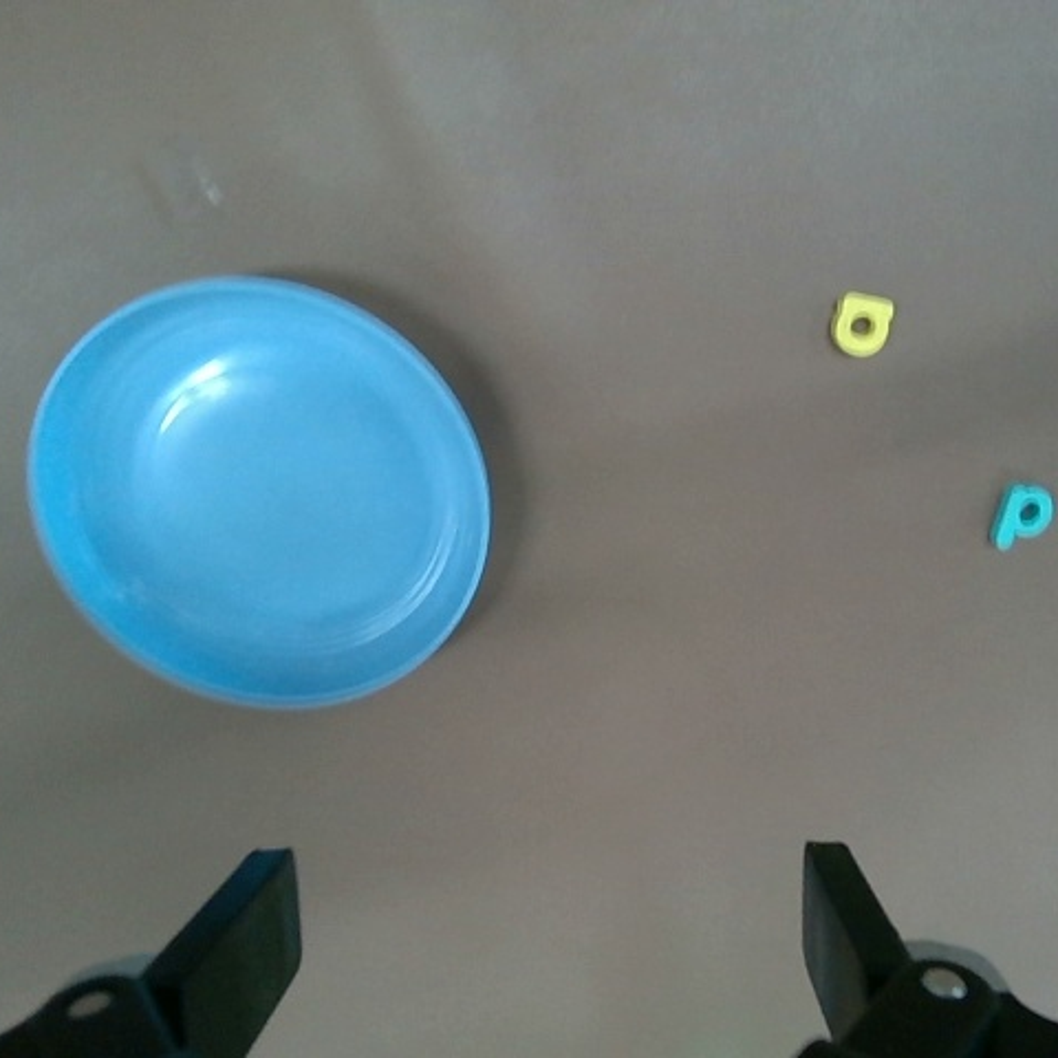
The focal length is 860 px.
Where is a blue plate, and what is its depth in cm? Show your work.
Pixel: (261, 490)
Opposite edges: (29, 492), (486, 492)
Size in the image = 486 - 29 = 457 px
True size ≈ 19.5 cm
Depth = focal length * true size / size in the image = 860 * 19.5 / 457 = 36.7 cm
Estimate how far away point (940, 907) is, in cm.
51.6
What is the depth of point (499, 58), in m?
0.342
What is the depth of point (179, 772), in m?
0.447
